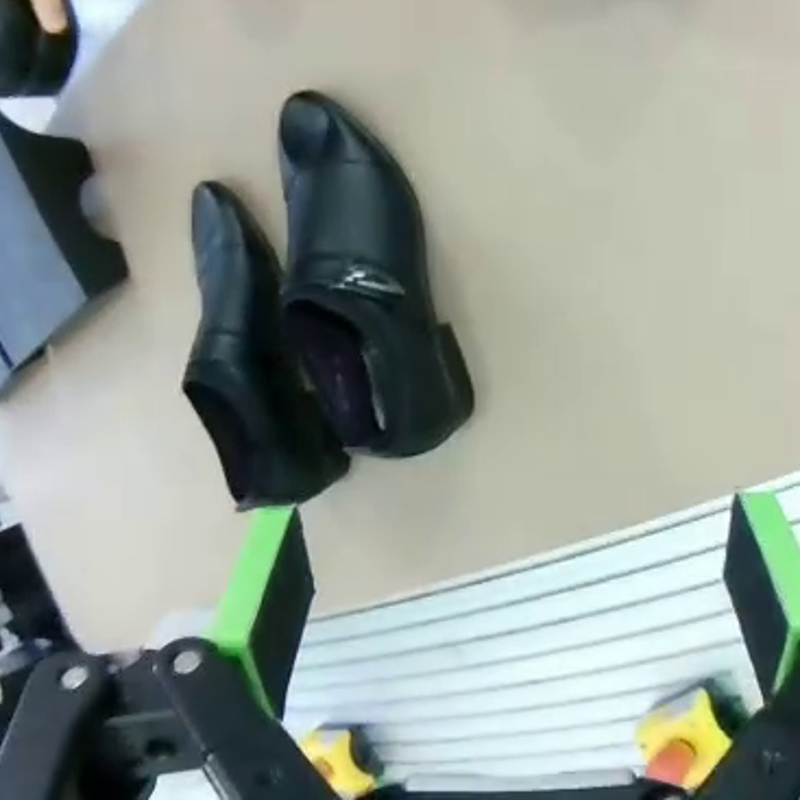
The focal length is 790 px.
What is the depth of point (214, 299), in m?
0.593
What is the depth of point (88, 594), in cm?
90.6
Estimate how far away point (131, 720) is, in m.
0.085
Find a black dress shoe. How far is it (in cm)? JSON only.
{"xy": [386, 369], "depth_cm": 49.0}
